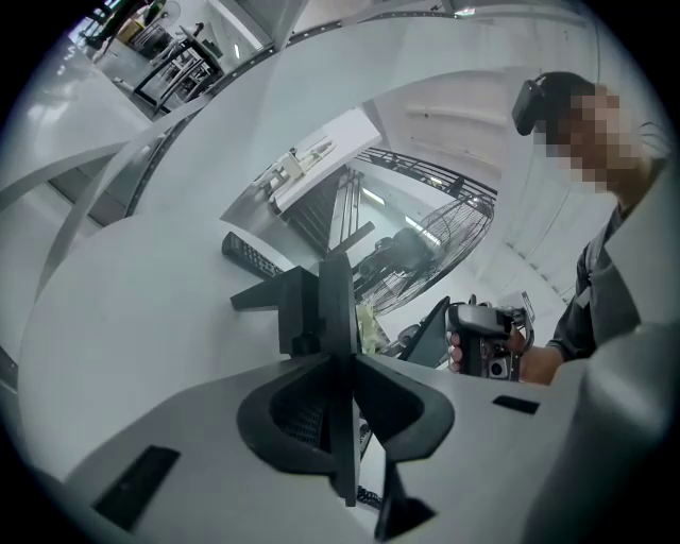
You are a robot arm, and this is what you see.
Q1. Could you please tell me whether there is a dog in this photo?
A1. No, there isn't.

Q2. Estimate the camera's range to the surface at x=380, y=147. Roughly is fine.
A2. approximately 4.3 metres

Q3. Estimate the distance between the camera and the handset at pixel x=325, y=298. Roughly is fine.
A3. approximately 0.1 metres

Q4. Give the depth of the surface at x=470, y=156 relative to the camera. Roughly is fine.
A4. approximately 2.6 metres

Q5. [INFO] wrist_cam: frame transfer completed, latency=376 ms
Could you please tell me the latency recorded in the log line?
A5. The recorded latency is 376 ms.

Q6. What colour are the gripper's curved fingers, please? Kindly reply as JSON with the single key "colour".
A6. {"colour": "black"}

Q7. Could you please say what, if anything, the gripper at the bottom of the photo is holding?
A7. The gripper does not appear to be holding anything.

